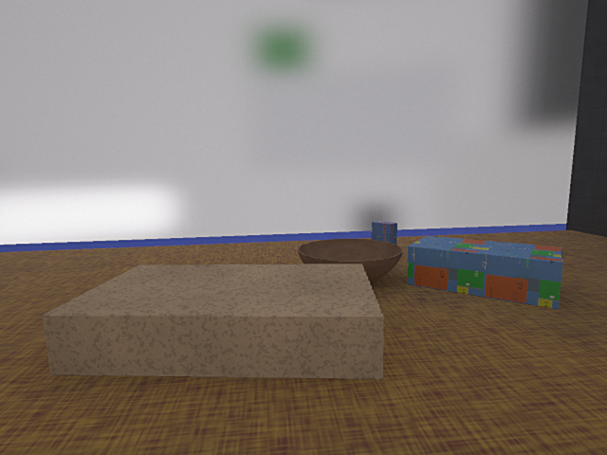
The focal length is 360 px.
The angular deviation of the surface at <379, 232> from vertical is 0°.
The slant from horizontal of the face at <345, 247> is 60°.
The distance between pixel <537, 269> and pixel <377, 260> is 15.7 cm.
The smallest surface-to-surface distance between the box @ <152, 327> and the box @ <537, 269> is 9.4 cm.
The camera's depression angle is 9°.
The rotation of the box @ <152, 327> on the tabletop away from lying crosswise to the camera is 3°.
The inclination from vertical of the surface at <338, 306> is 90°.
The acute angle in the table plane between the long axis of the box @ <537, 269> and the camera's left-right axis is 35°.
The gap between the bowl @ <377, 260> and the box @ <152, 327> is 2.9 cm.
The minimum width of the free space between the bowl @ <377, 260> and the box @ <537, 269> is 0.6 cm.
